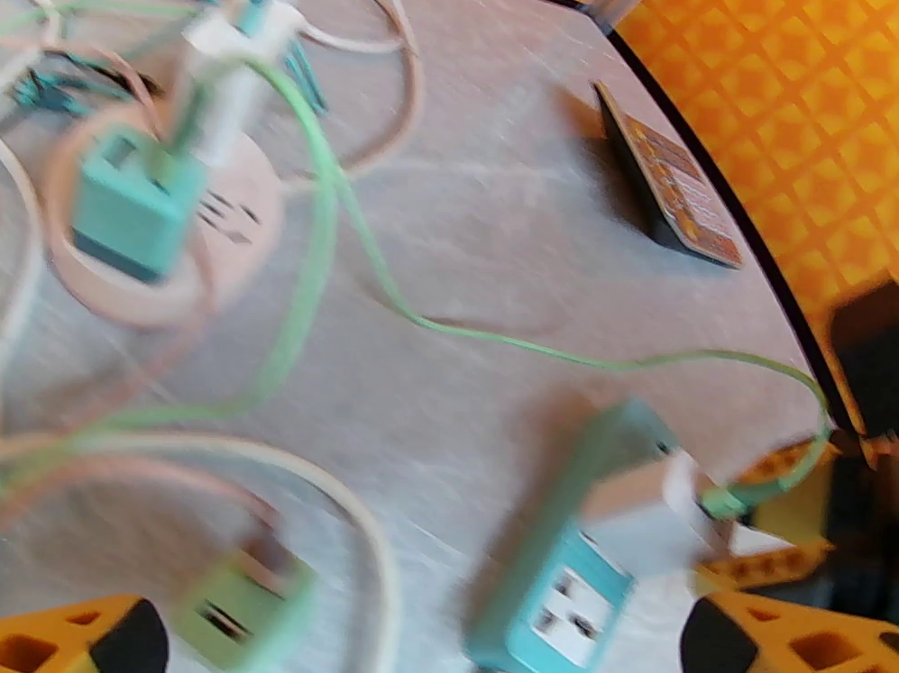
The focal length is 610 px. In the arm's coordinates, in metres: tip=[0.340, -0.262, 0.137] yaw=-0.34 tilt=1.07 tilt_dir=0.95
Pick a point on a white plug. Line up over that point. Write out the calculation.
White plug: pixel (642, 517)
Where the gripper would land: (264, 619)
Offset right in the picture ≈ 0.144 m
Offset up in the picture ≈ 0.036 m
Picture right, in the arm's axes = (cos(yaw), sin(yaw)) = (cos(-0.34), sin(-0.34)) = (0.943, -0.333)
Picture up, in the arm's axes = (-sin(yaw), cos(yaw)) = (0.333, 0.943)
Move = offset right * picture right + offset up * picture up = 0.144 * (0.943, -0.333) + 0.036 * (0.333, 0.943) = (0.148, -0.014) m
New position = tip + move = (0.340, -0.262) + (0.148, -0.014) = (0.488, -0.276) m
Length of the move = sqrt(0.148^2 + (-0.014)^2) = 0.149 m
Lined up before moving (within 0.02 m)? 0.149 >= 0.02, so no
